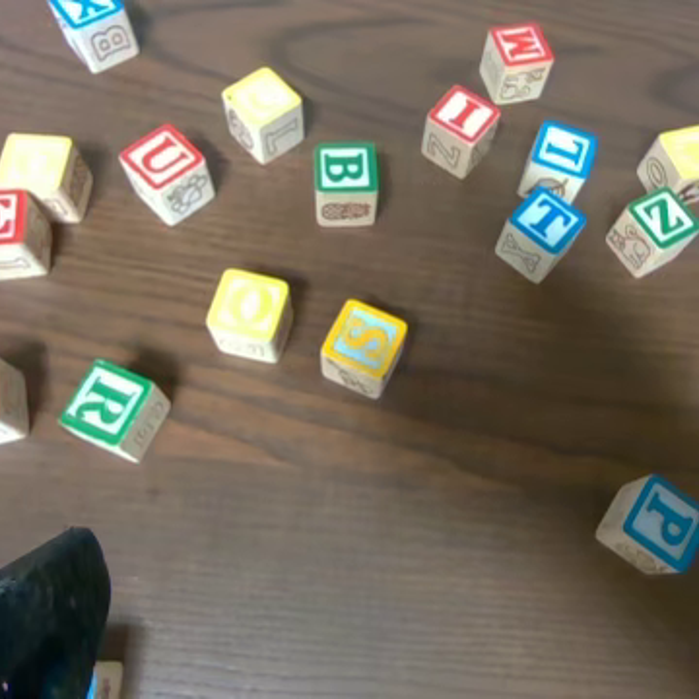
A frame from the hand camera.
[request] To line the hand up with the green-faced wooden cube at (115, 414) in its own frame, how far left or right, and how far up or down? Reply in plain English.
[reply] Move 12.1 cm left and 5.9 cm down.
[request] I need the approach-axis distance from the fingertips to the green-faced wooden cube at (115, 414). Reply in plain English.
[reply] Still 14.6 cm.
